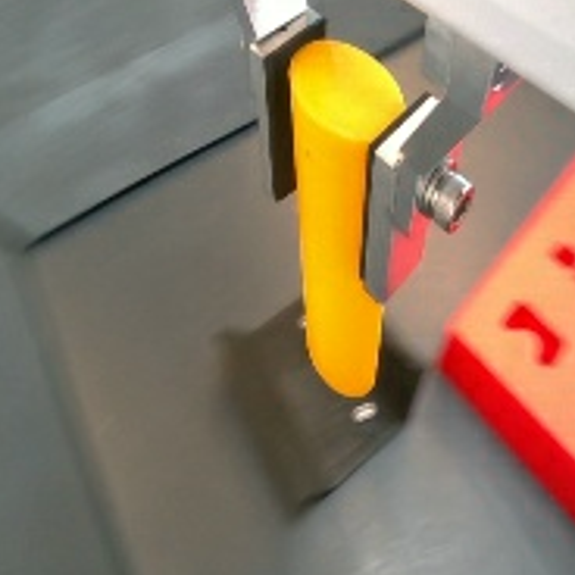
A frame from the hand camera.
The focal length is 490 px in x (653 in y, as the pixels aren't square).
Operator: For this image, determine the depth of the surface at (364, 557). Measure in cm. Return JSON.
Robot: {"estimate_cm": 34.1}
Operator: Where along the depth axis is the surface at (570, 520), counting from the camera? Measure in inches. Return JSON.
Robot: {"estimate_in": 13.6}
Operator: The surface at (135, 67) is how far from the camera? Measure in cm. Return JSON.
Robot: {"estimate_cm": 48.4}
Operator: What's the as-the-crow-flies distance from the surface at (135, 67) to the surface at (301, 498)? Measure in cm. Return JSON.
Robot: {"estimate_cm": 34.6}
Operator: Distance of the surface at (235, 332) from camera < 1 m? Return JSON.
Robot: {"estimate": true}
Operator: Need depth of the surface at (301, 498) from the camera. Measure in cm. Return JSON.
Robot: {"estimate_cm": 32.9}
